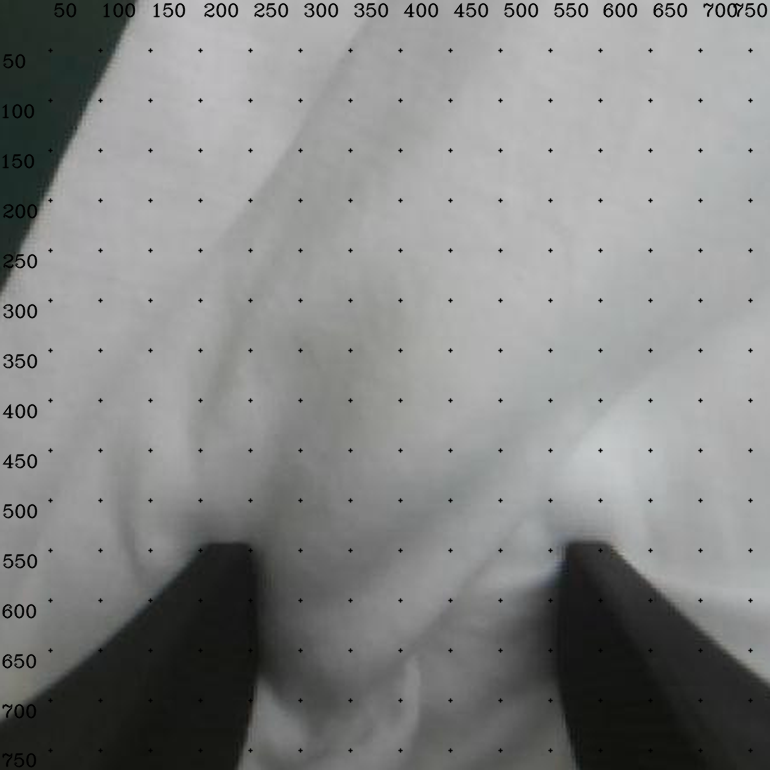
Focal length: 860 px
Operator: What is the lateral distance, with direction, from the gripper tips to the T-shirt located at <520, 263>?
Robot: 0.5 inches to the right
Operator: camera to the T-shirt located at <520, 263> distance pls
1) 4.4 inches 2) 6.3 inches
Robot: 1
